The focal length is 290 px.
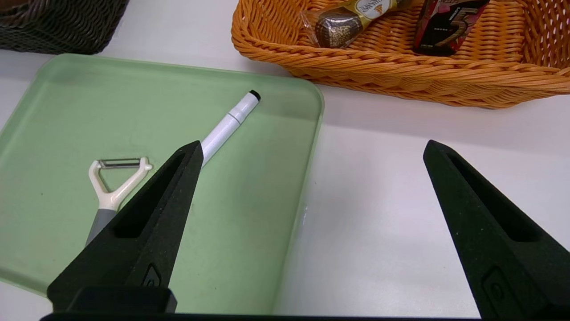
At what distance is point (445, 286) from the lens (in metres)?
0.23

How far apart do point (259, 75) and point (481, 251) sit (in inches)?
11.24

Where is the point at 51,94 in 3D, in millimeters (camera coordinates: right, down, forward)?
(-306, -90, 373)

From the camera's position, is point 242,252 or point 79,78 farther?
point 79,78

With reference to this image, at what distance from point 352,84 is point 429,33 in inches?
3.27

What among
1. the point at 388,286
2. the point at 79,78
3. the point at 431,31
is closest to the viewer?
the point at 388,286

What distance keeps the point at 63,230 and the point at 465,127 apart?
1.391 feet

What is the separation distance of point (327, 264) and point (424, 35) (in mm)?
231

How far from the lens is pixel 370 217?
265 millimetres

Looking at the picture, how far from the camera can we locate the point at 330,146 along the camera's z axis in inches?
11.72

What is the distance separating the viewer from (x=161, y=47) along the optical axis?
37.7 cm

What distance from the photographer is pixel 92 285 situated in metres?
0.06

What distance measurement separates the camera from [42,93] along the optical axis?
0.38 m

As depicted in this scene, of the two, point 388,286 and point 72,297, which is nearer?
point 72,297

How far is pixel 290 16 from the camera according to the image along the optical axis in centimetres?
31.7

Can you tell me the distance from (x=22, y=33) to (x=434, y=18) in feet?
1.42

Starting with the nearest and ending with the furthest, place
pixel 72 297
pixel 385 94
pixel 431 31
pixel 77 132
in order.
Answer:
pixel 72 297 → pixel 431 31 → pixel 385 94 → pixel 77 132

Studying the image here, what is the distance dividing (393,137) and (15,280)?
1.325 feet

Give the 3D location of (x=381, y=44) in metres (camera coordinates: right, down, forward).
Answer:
(0.102, -0.130, 0.314)

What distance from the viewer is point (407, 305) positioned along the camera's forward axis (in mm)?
233

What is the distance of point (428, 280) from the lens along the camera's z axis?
0.781 ft

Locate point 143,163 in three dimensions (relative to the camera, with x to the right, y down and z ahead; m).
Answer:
(-0.153, 0.000, 0.306)
